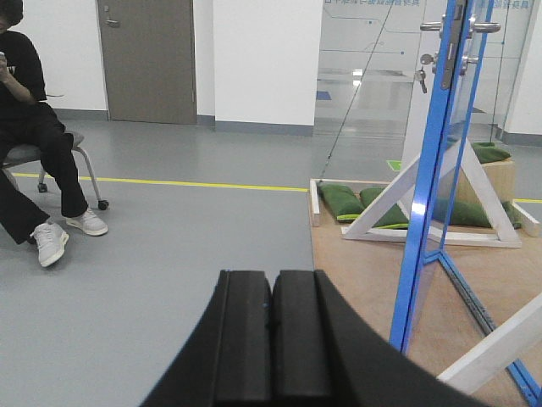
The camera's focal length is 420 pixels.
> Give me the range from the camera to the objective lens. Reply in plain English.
No objective lens in view, so I can't say.
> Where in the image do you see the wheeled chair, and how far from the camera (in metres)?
(24, 154), 1.94m
